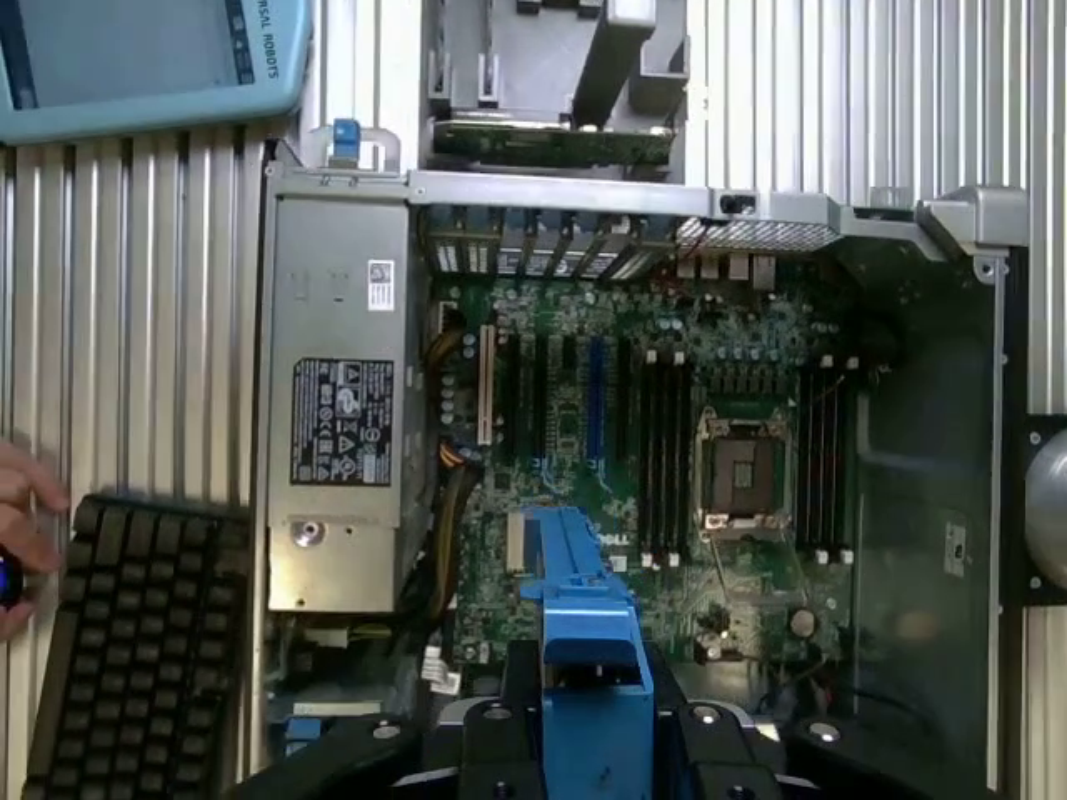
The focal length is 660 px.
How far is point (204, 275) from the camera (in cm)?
48.7
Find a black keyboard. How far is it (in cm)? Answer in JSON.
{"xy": [134, 642], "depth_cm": 45.5}
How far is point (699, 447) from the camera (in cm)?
49.7
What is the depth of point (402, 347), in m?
0.34
